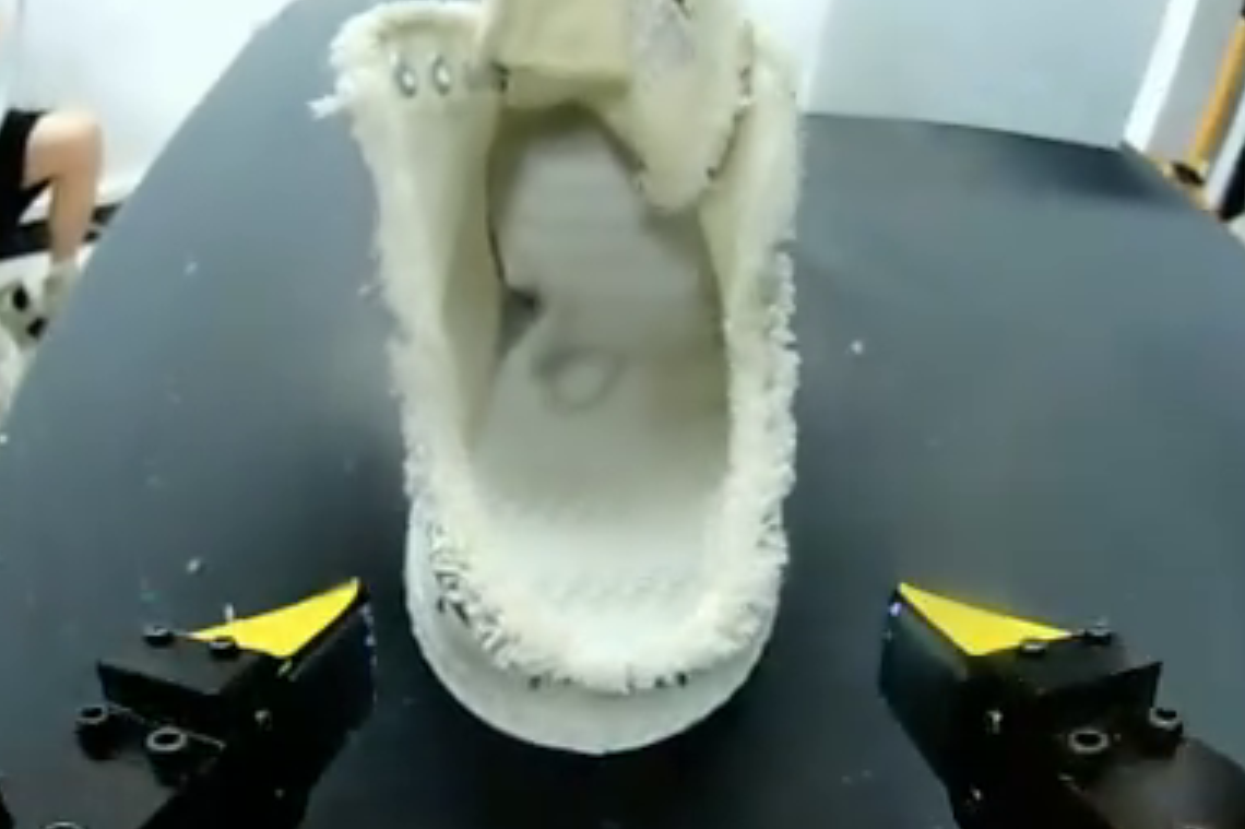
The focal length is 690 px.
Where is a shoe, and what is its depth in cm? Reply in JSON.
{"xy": [532, 375], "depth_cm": 18.1}
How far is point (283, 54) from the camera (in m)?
0.405
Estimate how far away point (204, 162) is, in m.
0.284
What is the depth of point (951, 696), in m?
0.077
